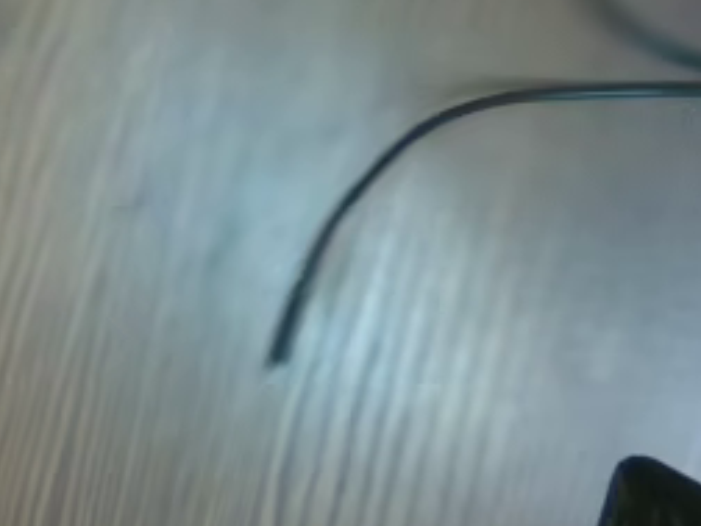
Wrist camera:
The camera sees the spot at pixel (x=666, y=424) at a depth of 0.383 metres.
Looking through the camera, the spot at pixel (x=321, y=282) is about 0.383 metres away.
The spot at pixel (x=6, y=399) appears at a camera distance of 0.409 metres.
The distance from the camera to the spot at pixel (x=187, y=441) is 0.404 metres.
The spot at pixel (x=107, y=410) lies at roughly 0.405 metres from the camera.
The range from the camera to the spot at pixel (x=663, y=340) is 0.376 metres.
